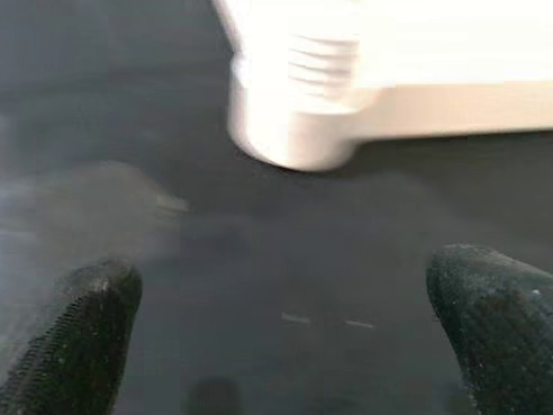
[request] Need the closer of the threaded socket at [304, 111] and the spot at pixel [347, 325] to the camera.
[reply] the spot at pixel [347, 325]
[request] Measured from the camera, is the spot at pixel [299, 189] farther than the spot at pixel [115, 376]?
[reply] yes
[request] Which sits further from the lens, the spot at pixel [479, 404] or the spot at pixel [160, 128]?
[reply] the spot at pixel [160, 128]
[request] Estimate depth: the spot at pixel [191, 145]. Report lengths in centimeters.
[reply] 21.4 cm
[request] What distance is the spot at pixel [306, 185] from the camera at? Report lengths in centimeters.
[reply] 20.7 cm
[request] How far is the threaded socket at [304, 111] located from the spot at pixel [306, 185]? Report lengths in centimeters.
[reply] 3.3 cm
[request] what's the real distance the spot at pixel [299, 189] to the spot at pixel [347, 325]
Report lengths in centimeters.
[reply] 7.0 cm
